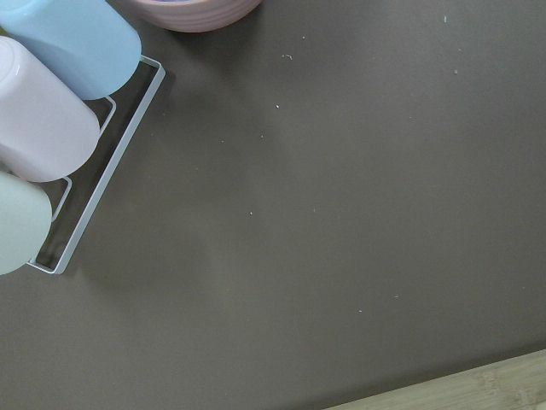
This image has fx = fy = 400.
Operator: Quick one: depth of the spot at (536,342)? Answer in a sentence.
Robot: The spot at (536,342) sits about 34.6 cm away.
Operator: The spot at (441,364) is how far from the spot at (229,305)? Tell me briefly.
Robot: roughly 19.3 cm
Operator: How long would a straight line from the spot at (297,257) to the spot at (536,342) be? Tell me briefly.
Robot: Roughly 22.1 cm.
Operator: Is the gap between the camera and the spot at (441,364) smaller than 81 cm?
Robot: yes
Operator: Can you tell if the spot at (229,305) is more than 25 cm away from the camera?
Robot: yes
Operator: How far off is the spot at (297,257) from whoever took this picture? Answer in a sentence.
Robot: The spot at (297,257) sits about 36.9 cm away.
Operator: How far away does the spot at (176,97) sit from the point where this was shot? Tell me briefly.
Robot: 40.4 cm.
